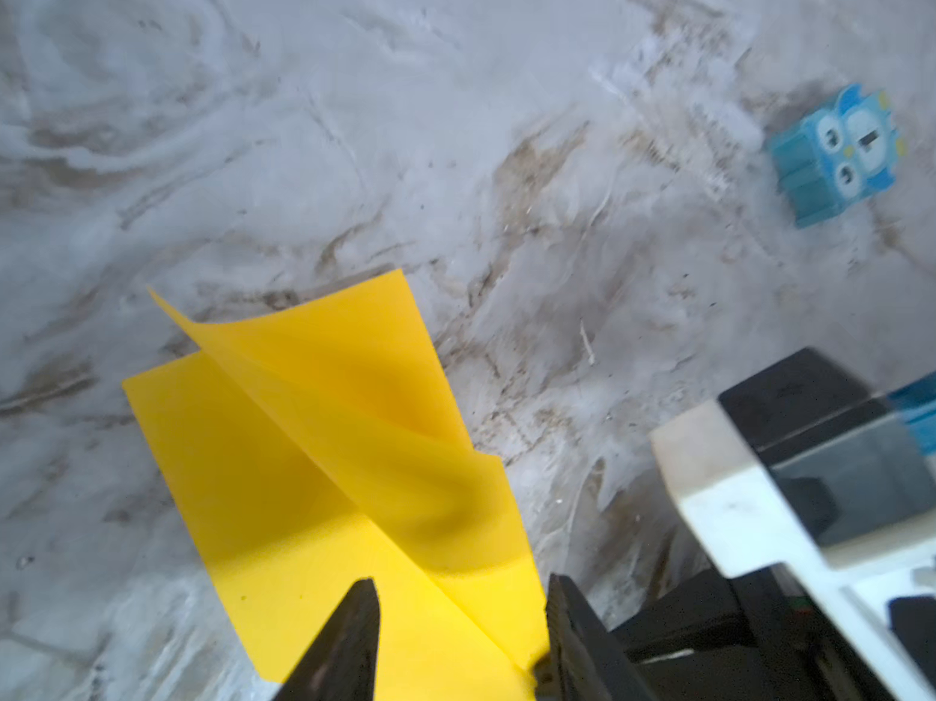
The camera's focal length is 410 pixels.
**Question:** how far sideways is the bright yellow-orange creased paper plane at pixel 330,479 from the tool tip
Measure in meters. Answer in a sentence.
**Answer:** The left/right displacement of the bright yellow-orange creased paper plane at pixel 330,479 relative to the tool tip is 0.047 m left.

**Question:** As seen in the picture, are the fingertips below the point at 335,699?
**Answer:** No.

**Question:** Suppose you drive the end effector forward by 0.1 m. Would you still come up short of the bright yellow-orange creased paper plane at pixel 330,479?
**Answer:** No.

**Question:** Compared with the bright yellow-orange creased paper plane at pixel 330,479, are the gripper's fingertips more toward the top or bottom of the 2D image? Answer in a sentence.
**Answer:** The gripper's fingertips are nearer the bottom of the 2D image than the bright yellow-orange creased paper plane at pixel 330,479.

